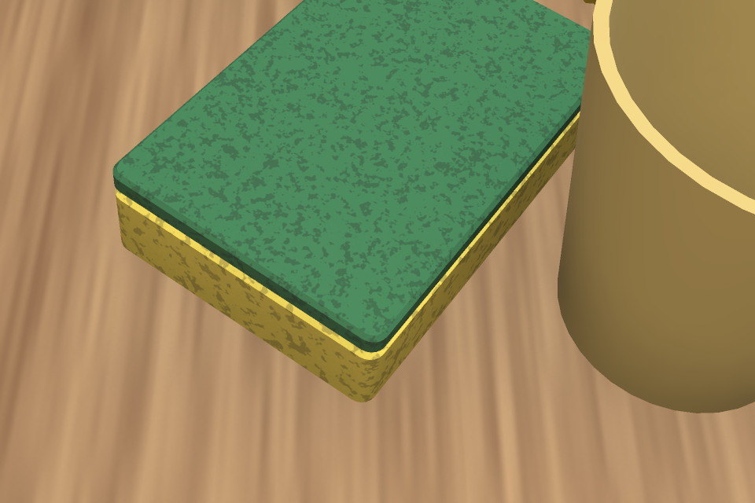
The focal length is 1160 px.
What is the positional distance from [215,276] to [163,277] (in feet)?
0.073

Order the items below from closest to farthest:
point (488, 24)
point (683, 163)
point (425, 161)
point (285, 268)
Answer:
point (683, 163)
point (285, 268)
point (425, 161)
point (488, 24)

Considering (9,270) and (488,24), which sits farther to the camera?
(488,24)

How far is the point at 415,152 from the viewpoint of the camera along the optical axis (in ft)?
0.864

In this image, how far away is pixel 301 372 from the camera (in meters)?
0.260

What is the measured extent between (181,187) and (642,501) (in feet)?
0.394

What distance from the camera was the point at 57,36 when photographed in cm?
31.2

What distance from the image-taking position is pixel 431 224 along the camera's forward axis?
0.252 meters

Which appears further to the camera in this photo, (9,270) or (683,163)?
(9,270)

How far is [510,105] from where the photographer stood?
0.275m

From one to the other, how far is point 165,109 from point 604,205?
0.128 m

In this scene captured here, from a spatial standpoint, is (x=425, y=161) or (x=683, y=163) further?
(x=425, y=161)

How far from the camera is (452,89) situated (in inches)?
10.86

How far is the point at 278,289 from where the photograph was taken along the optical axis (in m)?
0.241

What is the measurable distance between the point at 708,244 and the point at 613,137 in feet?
0.083

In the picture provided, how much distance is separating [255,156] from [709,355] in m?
0.106

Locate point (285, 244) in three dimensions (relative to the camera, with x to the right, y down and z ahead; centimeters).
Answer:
(-1.9, -0.1, 24.4)

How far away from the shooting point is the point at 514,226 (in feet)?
0.952

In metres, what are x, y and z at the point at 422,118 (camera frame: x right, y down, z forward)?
(0.010, -0.031, 0.270)

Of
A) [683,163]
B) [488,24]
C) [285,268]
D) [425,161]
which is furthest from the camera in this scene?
[488,24]

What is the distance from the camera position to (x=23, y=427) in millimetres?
245

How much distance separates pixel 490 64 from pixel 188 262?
0.289ft

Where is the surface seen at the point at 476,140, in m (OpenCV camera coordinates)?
(0.023, -0.026, 0.267)
